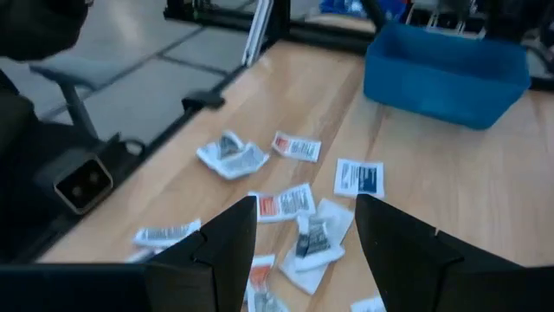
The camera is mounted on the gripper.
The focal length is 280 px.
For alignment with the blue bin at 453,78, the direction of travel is right.
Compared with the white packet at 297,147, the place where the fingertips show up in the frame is lower.
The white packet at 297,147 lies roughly 22.4 cm from the fingertips.
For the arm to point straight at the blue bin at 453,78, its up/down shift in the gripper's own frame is 2.5 cm up.
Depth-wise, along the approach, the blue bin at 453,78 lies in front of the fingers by 24.1 cm.
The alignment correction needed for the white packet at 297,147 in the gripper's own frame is 1.0 cm right and 5.2 cm down.
